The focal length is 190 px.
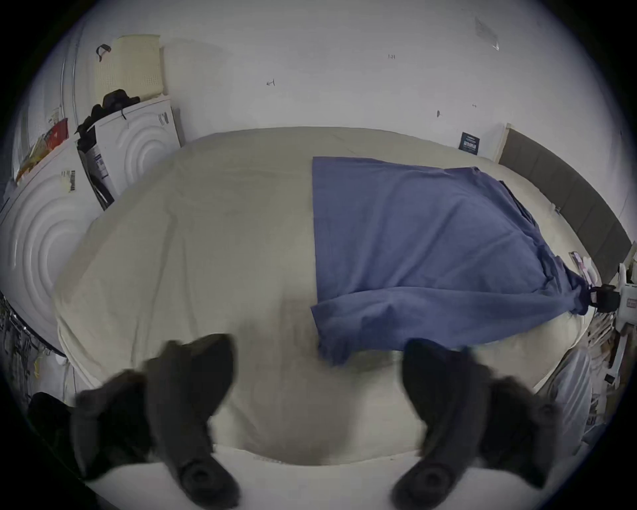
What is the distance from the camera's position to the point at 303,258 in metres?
0.219

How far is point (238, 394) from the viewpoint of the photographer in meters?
0.122

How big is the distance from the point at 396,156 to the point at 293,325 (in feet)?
1.786

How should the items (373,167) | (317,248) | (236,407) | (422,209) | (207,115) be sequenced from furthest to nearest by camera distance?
(207,115) → (373,167) → (422,209) → (317,248) → (236,407)

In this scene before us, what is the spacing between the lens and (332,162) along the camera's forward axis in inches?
15.72

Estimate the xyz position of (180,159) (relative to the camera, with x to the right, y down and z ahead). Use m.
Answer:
(-0.528, -0.367, 0.530)

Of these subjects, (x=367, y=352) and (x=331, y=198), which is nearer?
(x=367, y=352)

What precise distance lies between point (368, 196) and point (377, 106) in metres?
0.904

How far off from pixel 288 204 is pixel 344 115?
2.996ft

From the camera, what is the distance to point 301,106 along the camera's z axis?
0.815 meters

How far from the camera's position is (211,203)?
29.8 cm

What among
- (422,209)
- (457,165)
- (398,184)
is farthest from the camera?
(457,165)

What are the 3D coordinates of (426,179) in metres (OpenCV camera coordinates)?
(0.243, -0.175, 0.361)

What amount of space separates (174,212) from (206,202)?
0.071m

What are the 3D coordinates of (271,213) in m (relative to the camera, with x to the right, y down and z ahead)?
(-0.072, -0.063, 0.274)

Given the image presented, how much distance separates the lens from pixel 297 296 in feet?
0.617

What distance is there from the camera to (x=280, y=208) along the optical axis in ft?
0.928

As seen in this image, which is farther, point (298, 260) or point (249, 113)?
point (249, 113)

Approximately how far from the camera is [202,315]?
16.9 cm

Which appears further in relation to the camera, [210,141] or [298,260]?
[210,141]

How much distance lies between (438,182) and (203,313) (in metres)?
0.493

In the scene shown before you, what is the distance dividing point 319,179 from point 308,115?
814mm

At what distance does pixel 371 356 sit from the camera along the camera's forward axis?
0.148 metres
